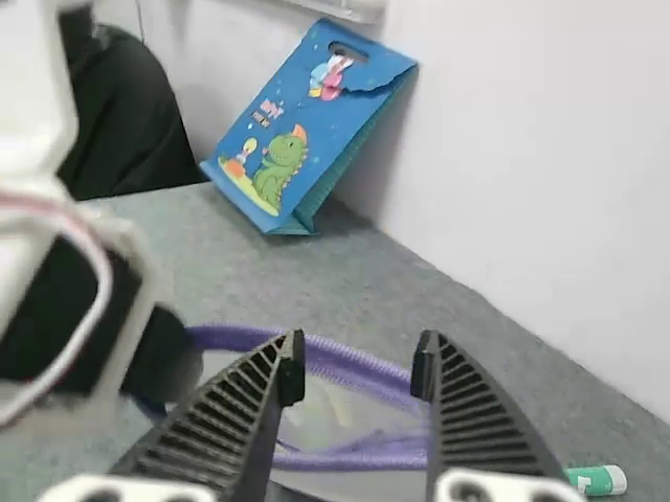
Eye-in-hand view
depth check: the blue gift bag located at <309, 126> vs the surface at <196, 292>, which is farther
the blue gift bag located at <309, 126>
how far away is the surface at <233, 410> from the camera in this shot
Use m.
0.096 meters
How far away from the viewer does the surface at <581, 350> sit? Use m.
0.487 meters
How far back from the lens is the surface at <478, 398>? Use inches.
3.8 inches
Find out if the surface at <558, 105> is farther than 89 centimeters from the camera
nope
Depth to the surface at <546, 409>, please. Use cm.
38.5 centimeters
